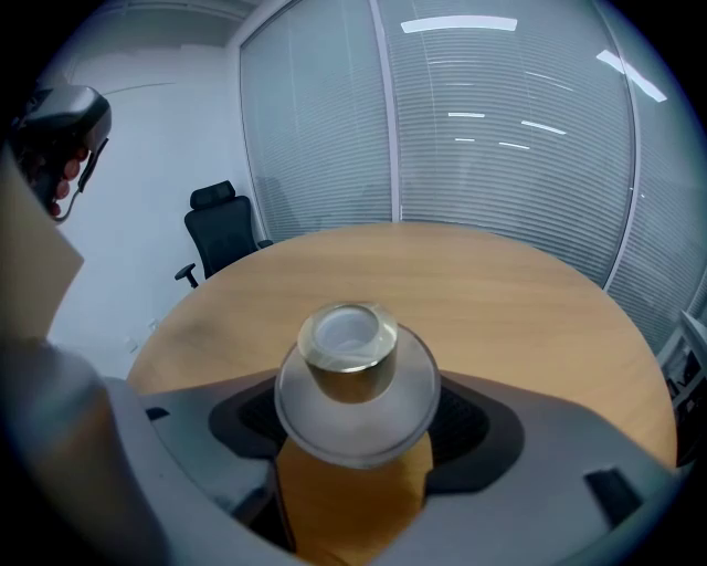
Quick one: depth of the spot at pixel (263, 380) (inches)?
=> approx. 3.3 in
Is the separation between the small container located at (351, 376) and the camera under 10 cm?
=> yes
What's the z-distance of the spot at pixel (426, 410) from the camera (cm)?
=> approx. 6.6 cm
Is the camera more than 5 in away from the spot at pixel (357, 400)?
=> no
